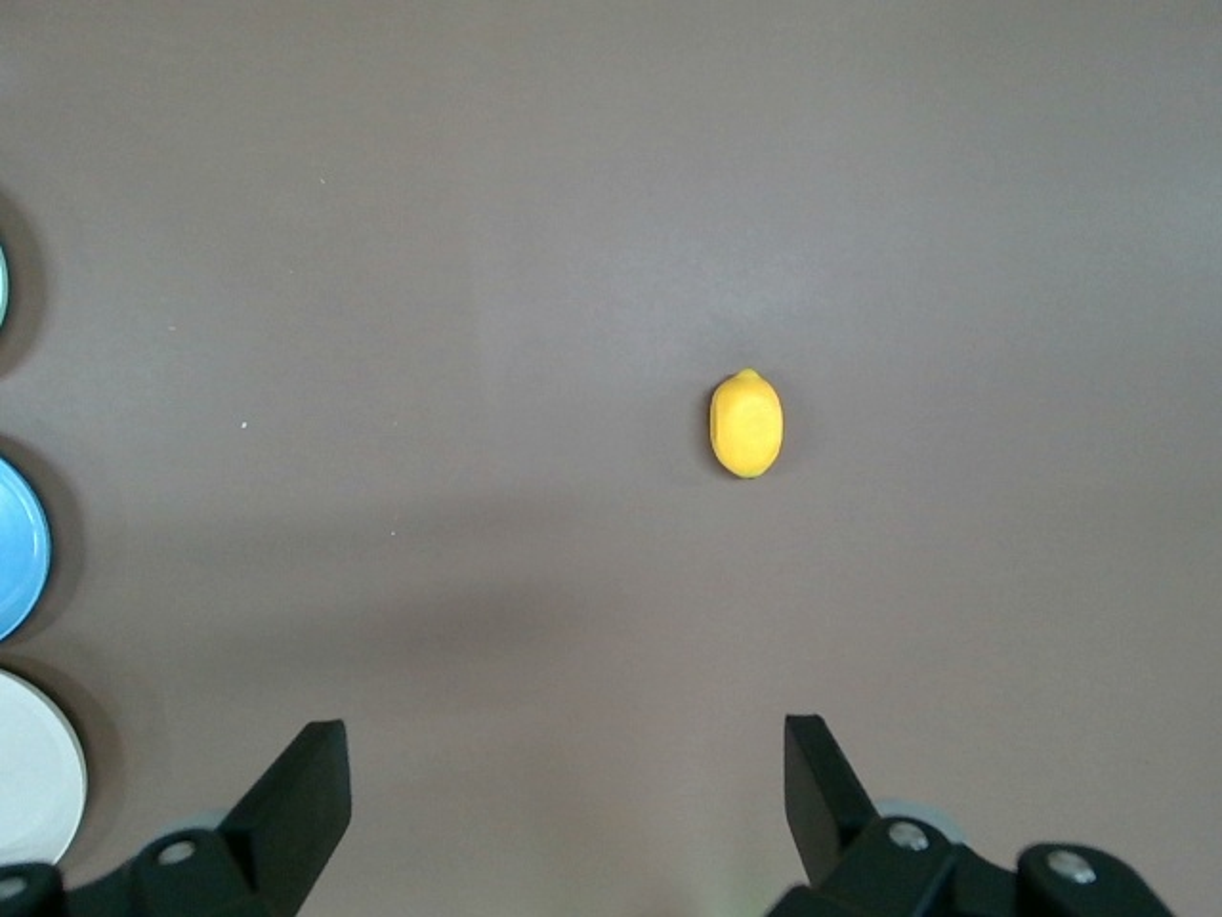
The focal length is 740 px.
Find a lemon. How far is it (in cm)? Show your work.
Position in the image: (745, 411)
Edge pixels: (746, 369), (746, 476)
Span in the image = 476 − 369 = 107 px
Physical span ≈ 8.9 cm
Distance from the camera = focal length × physical span / span in the image = 740 × 8.9 / 107 = 61.6 cm
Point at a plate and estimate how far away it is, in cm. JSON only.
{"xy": [44, 784], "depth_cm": 65.2}
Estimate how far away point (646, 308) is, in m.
0.642
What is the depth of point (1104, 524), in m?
0.676
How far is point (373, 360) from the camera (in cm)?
63.9
